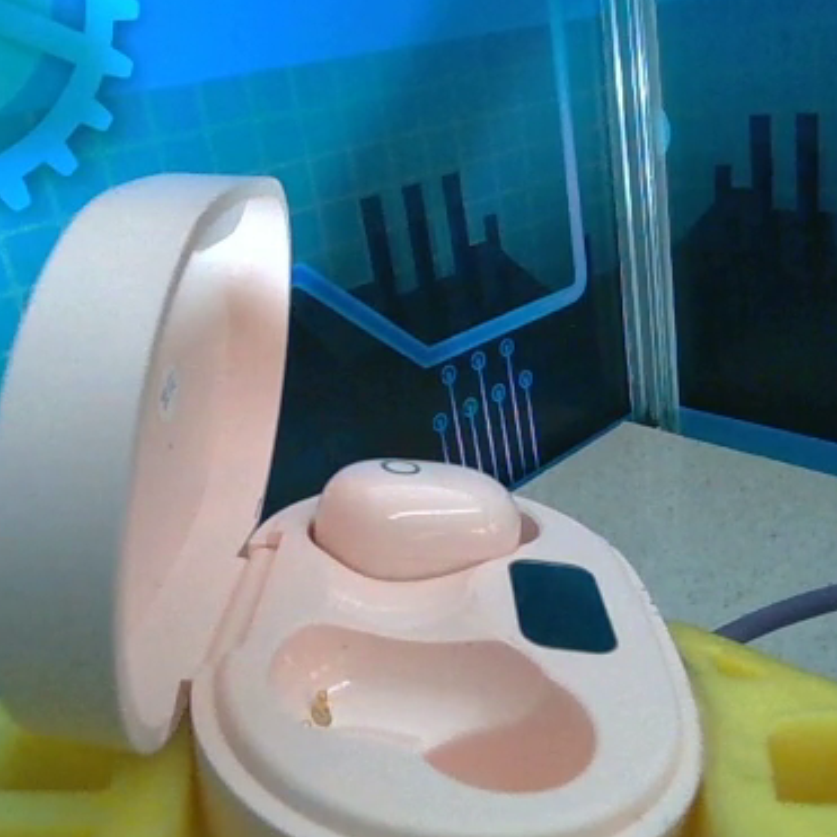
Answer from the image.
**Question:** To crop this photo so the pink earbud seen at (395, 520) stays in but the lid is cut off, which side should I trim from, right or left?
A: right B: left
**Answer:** B

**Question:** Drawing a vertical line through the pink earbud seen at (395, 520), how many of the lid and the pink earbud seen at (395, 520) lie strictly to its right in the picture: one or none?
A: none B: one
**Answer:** A

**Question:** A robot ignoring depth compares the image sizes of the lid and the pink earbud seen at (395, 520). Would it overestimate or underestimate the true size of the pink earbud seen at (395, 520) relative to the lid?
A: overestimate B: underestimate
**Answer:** B

